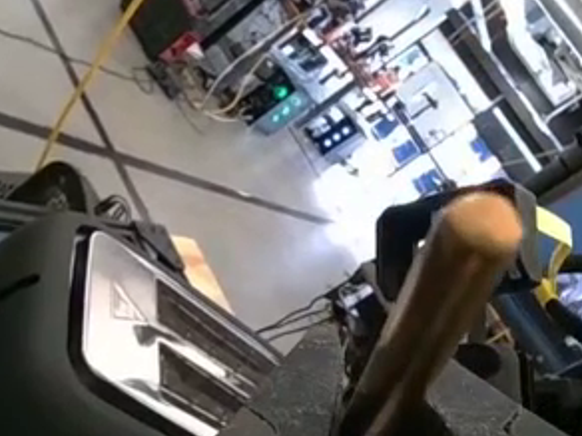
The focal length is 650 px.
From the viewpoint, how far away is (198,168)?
11.489 feet

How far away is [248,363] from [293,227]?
3844 millimetres

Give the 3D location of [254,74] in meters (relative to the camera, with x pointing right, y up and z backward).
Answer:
(-0.250, 0.981, -4.510)

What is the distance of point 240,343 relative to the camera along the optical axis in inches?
14.96

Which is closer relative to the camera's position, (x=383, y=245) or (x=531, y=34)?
(x=383, y=245)

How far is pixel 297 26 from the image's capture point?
14.109 feet

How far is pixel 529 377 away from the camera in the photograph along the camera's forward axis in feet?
0.608

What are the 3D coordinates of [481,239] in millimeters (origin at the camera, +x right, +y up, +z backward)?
(18, -2, -61)

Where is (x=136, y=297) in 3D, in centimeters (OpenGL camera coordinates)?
(-7.4, -3.9, -31.2)

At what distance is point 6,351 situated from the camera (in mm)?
253

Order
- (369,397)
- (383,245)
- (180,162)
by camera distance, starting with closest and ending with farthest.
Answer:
(369,397) < (383,245) < (180,162)

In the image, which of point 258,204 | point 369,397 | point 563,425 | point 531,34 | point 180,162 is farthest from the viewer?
point 531,34

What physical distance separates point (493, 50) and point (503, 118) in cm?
47.6

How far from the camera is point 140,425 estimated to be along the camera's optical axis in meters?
0.265

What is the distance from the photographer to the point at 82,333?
263mm

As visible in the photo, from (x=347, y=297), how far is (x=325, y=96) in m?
3.898

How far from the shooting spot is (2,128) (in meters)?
2.234

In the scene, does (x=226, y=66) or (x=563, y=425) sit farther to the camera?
(x=226, y=66)

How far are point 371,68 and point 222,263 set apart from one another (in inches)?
91.39

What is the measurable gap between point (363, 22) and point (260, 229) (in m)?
1.956

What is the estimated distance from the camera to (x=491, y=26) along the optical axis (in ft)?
14.805

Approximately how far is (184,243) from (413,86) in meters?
4.079

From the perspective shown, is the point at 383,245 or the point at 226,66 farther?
the point at 226,66
